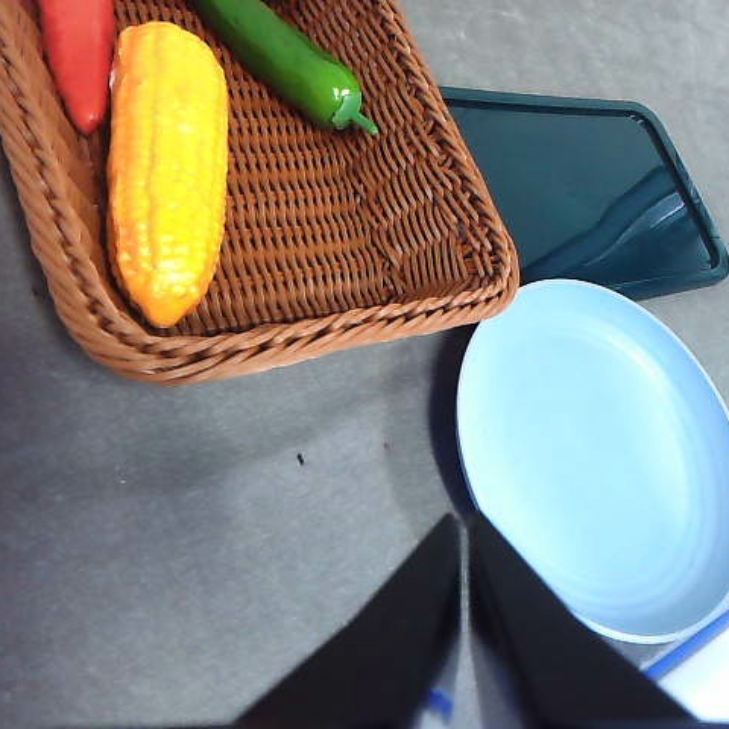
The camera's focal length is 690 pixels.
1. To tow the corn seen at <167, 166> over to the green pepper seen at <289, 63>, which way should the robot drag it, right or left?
right
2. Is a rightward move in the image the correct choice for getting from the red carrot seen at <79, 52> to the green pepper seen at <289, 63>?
yes
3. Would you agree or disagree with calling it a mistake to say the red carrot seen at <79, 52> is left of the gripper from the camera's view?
disagree
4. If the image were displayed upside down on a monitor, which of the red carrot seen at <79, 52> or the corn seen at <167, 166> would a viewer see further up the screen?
the corn
